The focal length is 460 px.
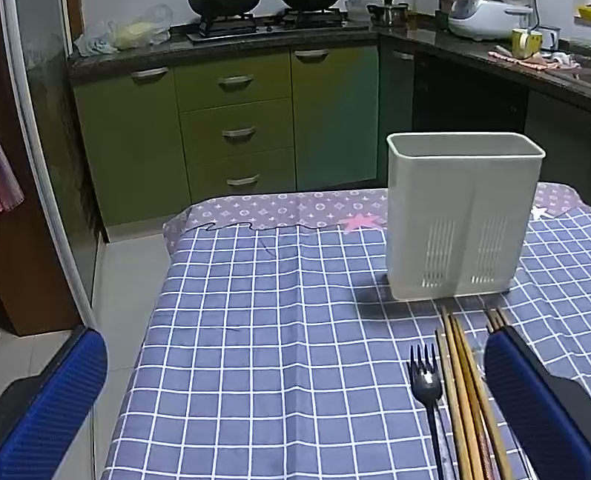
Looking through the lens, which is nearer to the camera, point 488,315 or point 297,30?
point 488,315

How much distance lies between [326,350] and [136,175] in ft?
5.229

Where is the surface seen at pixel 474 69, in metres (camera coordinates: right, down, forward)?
(0.560, -0.522, 1.267)

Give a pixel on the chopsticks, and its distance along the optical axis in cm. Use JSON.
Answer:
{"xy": [477, 430], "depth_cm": 31.3}

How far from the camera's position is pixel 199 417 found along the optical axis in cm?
34.4

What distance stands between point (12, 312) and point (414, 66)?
5.621ft

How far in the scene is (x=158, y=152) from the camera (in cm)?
177.6

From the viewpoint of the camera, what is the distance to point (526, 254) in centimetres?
50.6

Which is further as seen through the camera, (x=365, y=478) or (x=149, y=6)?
(x=149, y=6)

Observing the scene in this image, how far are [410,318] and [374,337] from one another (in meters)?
0.045

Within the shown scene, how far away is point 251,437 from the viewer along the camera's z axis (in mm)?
328

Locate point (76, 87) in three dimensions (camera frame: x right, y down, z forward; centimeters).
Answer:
(-84.3, -57.0, 153.2)

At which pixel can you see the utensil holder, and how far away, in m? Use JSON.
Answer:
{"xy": [461, 215], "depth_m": 0.397}

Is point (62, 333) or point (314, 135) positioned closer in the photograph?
point (62, 333)

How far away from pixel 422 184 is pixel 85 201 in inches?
62.97

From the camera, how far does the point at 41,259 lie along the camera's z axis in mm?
1282

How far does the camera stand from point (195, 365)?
39.4cm

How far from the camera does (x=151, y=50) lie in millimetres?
1596

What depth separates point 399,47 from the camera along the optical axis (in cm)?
165.1
